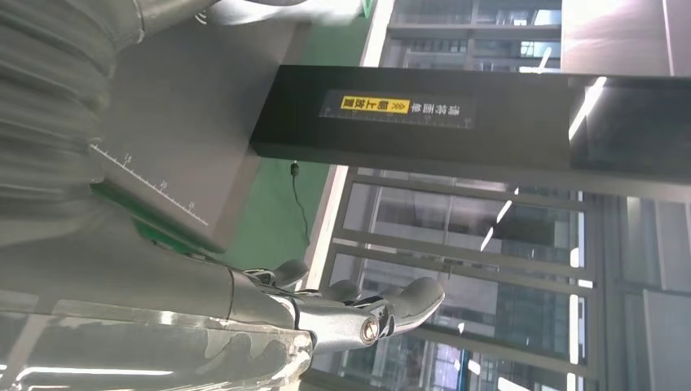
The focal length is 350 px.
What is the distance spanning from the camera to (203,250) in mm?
457

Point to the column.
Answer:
(456, 115)
